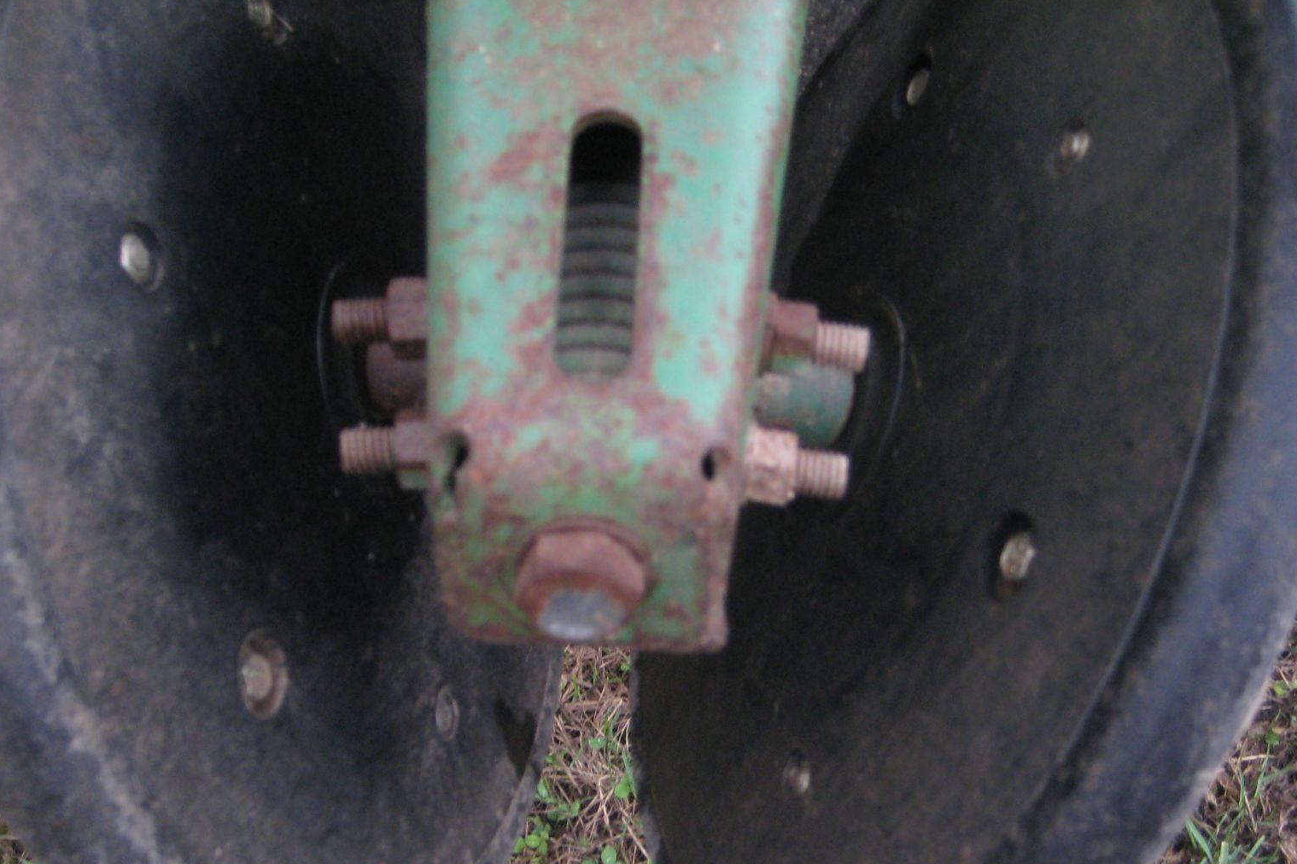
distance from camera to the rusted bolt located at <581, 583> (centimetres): 38.9
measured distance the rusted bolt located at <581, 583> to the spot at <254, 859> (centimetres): 13.3
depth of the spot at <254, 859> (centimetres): 46.2
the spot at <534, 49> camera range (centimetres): 41.0
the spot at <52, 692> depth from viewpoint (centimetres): 41.6
